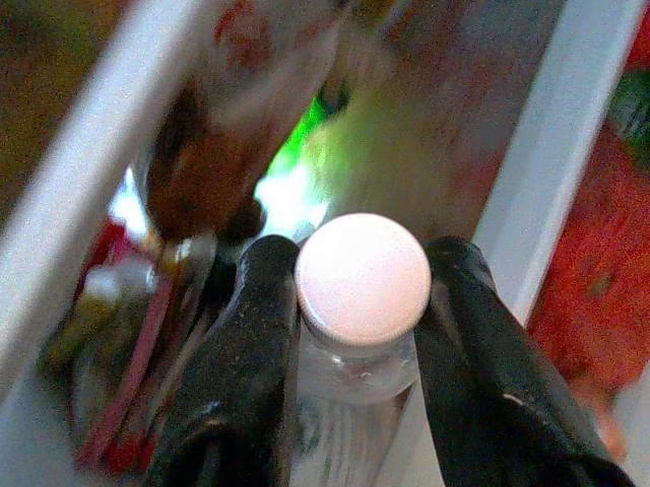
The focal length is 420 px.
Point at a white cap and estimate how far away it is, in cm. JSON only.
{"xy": [362, 268], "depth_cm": 8.2}
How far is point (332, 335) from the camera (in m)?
0.078
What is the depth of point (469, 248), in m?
0.089
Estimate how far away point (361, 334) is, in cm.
7.8
